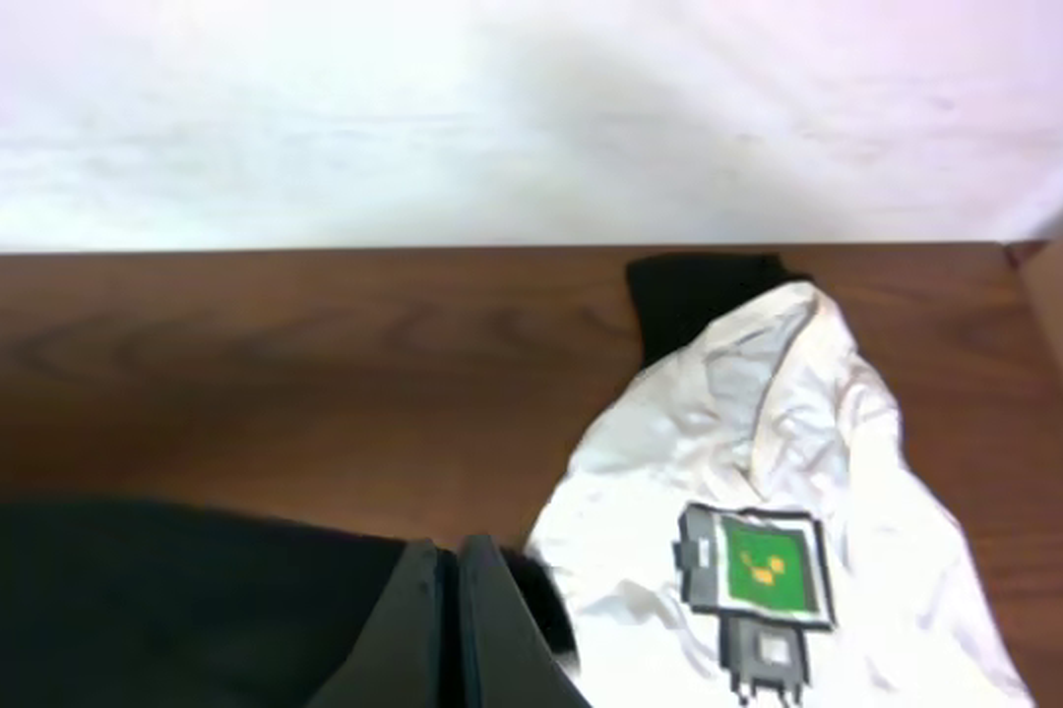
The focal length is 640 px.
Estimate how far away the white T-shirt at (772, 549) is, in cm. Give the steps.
True size ≈ 27.1 cm
Edges: (575, 631), (923, 488)
Apparent size = √((923 - 575)² + (631 - 488)²) = 376 px
Depth = focal length × true size / apparent size = 640 × 27.1 / 376 = 46.1 cm
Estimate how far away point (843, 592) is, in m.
0.428
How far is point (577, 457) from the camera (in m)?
0.482
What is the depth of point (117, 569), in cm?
35.2
